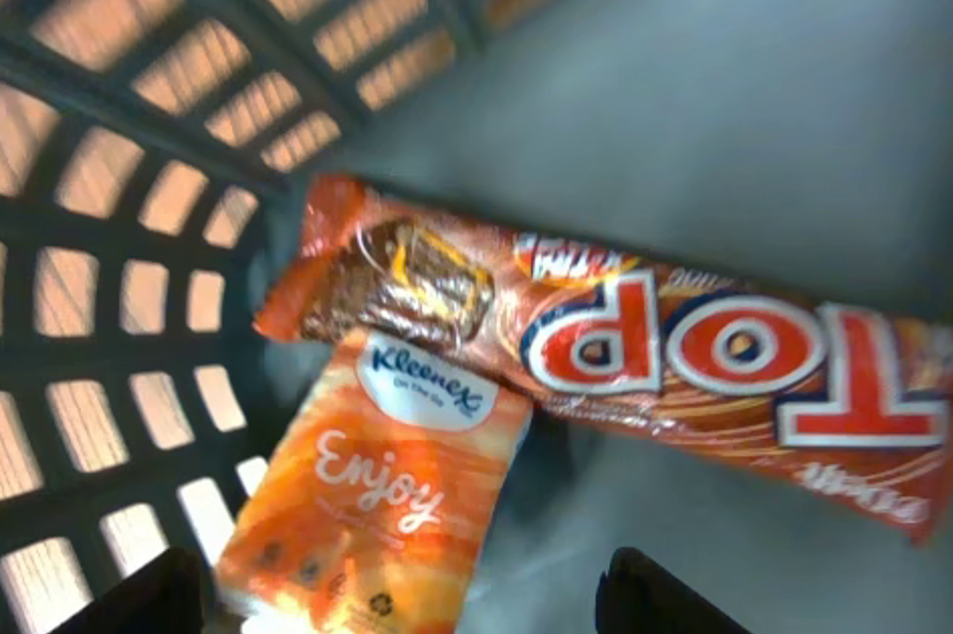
Q1. Is the basket at <37, 156> within a radius of 6 cm around the gripper fingertips?
[A] No [B] Yes
A1. [A]

Q2. Does the end effector need a leftward or rightward shift to align with the red snack bar at <818, 392>?
[A] left [B] right
A2. [B]

Q3. Along the gripper's axis, how far is the red snack bar at <818, 392> ahead of the jaws?
[A] 3 cm [B] 6 cm
A3. [B]

